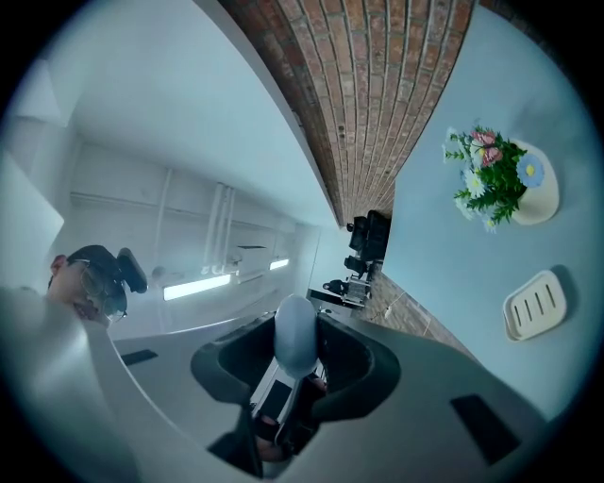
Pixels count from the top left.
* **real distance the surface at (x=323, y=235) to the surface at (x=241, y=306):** 3.5 m
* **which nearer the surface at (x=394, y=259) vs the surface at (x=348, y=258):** the surface at (x=394, y=259)
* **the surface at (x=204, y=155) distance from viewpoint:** 0.9 m
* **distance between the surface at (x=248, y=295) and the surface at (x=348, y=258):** 3.3 m
